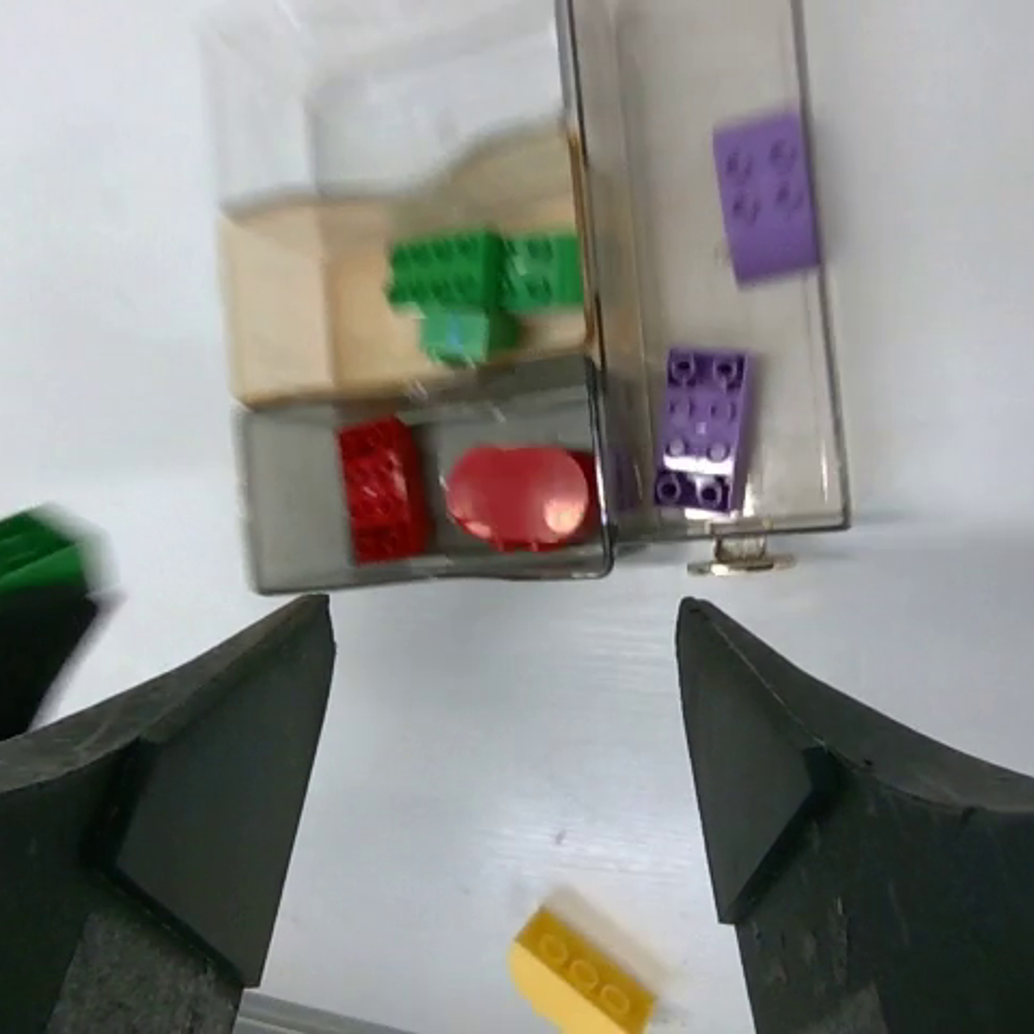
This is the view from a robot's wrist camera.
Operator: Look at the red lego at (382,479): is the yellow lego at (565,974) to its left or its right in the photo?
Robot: right
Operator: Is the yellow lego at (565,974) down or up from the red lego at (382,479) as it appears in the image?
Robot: down
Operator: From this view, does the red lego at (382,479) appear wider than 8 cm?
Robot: No
